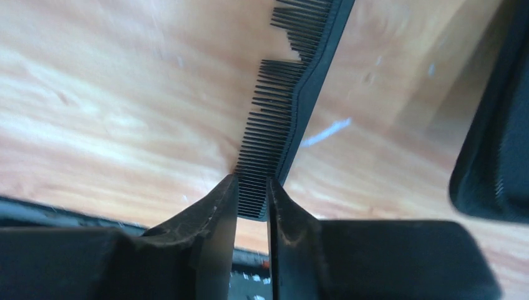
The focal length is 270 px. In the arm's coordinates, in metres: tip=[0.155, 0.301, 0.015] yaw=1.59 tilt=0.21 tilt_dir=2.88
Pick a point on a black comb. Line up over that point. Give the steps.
Black comb: pixel (313, 19)
Where the gripper would land: (251, 180)
Gap right in the image ~ 0.027 m
Gap up in the image ~ 0.083 m
Image right, in the arm's axes = (cos(yaw), sin(yaw)) = (cos(1.59), sin(1.59)) = (-0.019, 1.000)
Image up, in the arm's axes = (-sin(yaw), cos(yaw)) = (-1.000, -0.019)
Move = gap right * image right + gap up * image up = 0.027 * (-0.019, 1.000) + 0.083 * (-1.000, -0.019) = (-0.084, 0.025) m
Target = tip + move = (0.155, 0.301) + (-0.084, 0.025) = (0.071, 0.326) m
Length of the move = sqrt((-0.084)**2 + 0.025**2) = 0.088 m
Lined up before the move (within 0.02 m)? 0.088 >= 0.02, so no
